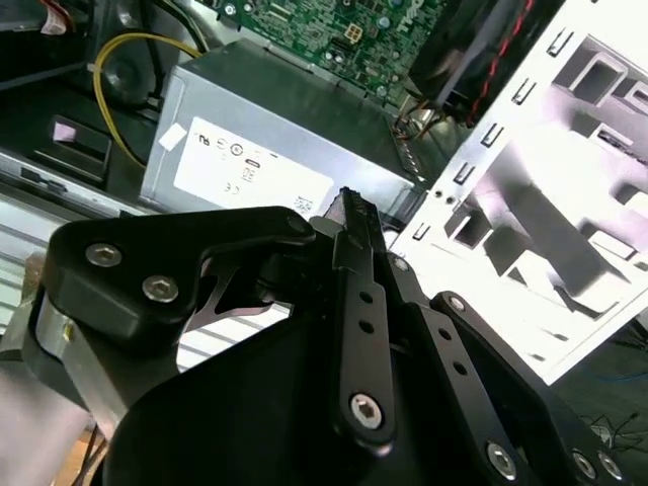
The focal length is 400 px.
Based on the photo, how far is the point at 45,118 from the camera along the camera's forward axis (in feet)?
0.876

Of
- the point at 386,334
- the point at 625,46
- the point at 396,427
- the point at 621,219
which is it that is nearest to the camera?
the point at 396,427

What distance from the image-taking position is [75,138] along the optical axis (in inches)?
8.50

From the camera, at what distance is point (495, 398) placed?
0.099 meters

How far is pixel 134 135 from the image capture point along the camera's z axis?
0.321 meters

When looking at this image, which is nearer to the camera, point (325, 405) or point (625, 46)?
point (325, 405)

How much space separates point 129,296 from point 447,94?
6.66 inches

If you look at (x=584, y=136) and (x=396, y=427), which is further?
(x=584, y=136)

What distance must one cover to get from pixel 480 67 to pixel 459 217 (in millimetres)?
194

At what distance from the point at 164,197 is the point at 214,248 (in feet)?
0.492

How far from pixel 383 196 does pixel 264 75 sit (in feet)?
0.365

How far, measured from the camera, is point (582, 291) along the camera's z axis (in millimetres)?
264

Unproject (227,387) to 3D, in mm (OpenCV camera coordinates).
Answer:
(-16, 25, 67)

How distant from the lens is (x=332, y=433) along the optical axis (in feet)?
0.201

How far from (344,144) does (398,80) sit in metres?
0.142

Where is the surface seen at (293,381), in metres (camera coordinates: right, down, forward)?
(-0.005, 0.026, 0.074)

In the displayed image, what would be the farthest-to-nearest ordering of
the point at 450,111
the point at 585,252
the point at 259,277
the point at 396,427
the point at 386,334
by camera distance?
the point at 585,252 > the point at 450,111 > the point at 259,277 > the point at 386,334 > the point at 396,427

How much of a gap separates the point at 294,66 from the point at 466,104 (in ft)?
0.583

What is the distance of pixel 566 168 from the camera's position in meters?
0.362

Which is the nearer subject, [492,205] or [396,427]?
[396,427]

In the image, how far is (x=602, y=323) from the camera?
0.467 m

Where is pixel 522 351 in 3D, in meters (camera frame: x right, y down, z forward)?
(0.250, 0.140, 0.496)

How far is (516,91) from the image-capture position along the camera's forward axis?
0.174 metres
